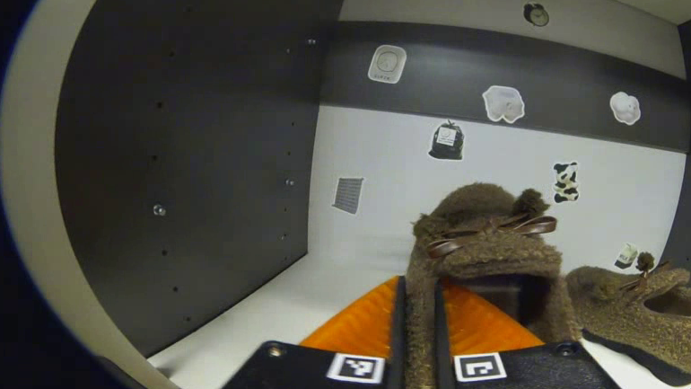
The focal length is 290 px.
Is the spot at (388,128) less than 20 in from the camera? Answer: Yes
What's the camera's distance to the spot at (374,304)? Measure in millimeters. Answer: ~118 mm
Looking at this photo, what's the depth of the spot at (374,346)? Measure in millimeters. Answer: ~84 mm
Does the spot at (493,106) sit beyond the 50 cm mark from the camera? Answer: No
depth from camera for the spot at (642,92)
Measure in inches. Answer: ~6.7 in
